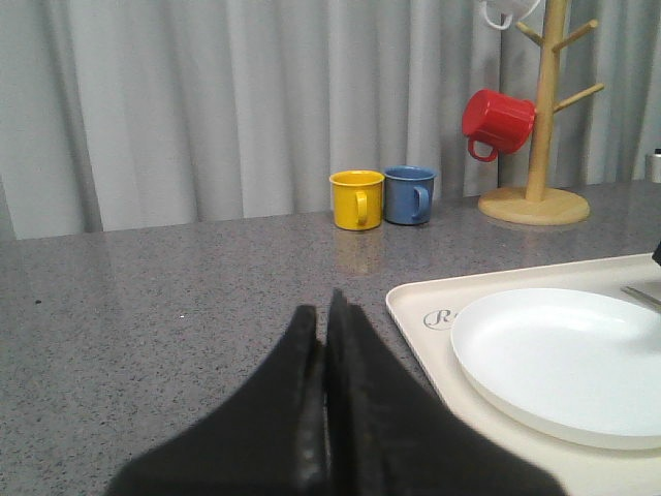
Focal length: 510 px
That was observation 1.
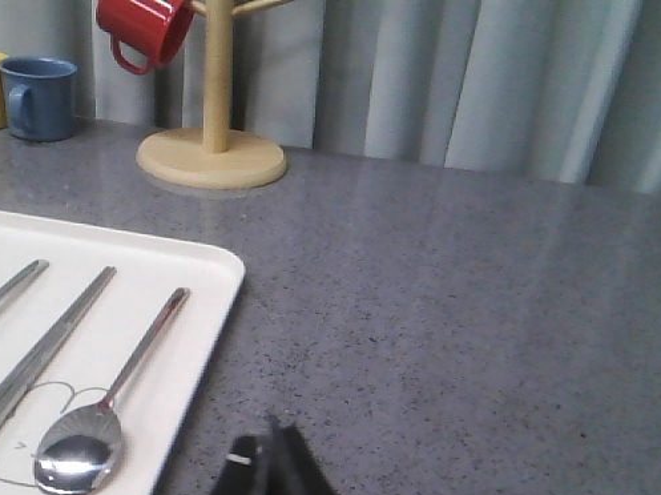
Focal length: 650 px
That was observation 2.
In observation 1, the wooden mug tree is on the right.
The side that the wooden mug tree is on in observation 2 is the left.
